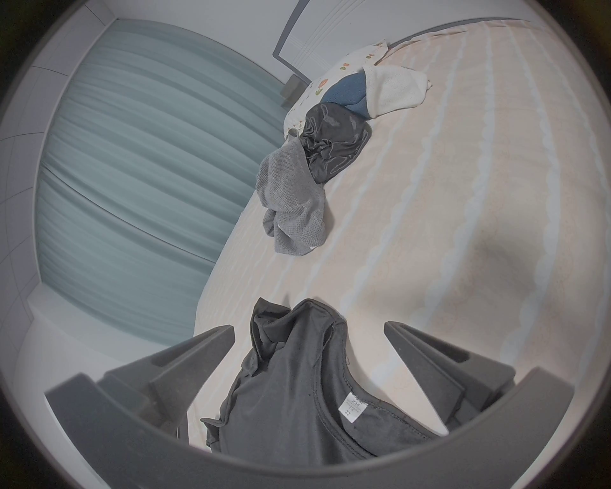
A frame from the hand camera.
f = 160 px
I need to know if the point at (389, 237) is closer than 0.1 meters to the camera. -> No
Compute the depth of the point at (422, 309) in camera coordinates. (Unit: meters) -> From where the picture was taken, the point at (422, 309) is about 0.117 meters away.
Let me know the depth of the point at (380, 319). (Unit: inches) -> The estimated depth of the point at (380, 319) from the camera is 5.6 inches.
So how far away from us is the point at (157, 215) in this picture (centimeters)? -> The z-distance from the camera to the point at (157, 215) is 108.7 centimeters.
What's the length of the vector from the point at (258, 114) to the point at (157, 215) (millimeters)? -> From the point at (258, 114) to the point at (157, 215) it is 1203 millimeters.
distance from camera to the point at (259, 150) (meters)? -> The camera sees the point at (259, 150) at a depth of 1.219 meters.
